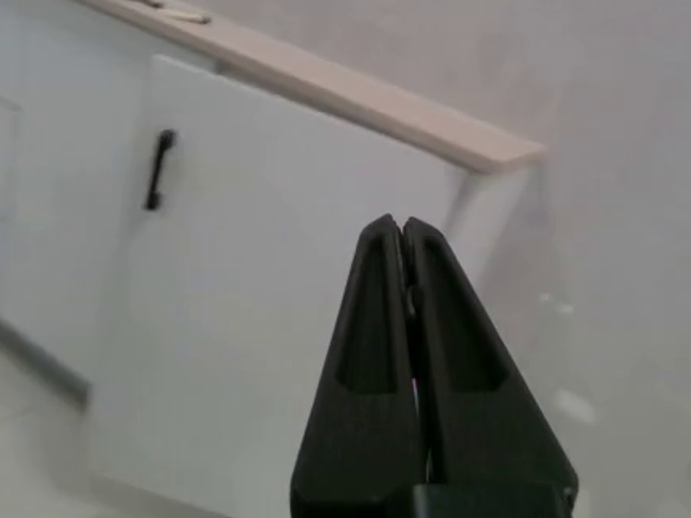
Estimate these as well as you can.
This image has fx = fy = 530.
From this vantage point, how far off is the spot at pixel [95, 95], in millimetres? 886 mm
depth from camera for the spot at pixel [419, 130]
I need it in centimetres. 61.4 cm
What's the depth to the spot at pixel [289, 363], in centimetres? 76.8 cm
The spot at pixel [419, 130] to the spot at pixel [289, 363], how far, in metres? 0.378 m
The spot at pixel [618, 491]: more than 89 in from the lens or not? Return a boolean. false
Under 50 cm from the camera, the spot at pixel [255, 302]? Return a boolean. false
